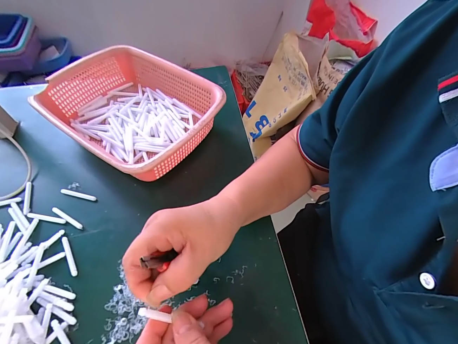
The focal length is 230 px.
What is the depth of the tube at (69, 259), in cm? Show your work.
Edge pixels: (63, 236), (75, 276)
Physical size ≈ 5.6 cm
Apparent size = sqrt((75 - 63)^2 + (276 - 236)^2) = 42 px
Distance from the camera = focal length * physical size / apparent size = 230 * 5.6 / 42 = 30.7 cm
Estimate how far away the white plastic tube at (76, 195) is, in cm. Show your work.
Edge pixels: (60, 190), (96, 199)
Physical size ≈ 5.9 cm
Apparent size = sqrt((96 - 60)^2 + (199 - 190)^2) = 37 px
Distance from the camera = focal length * physical size / apparent size = 230 * 5.9 / 37 = 36.7 cm
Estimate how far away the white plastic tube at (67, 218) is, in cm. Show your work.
Edge pixels: (52, 207), (83, 229)
Physical size ≈ 5.5 cm
Apparent size = sqrt((83 - 52)^2 + (229 - 207)^2) = 38 px
Distance from the camera = focal length * physical size / apparent size = 230 * 5.5 / 38 = 33.3 cm
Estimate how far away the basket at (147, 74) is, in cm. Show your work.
Edge pixels: (49, 76), (192, 151)
Physical size ≈ 28.5 cm
Apparent size = sqrt((192 - 49)^2 + (151 - 76)^2) = 161 px
Distance from the camera = focal length * physical size / apparent size = 230 * 28.5 / 161 = 40.7 cm
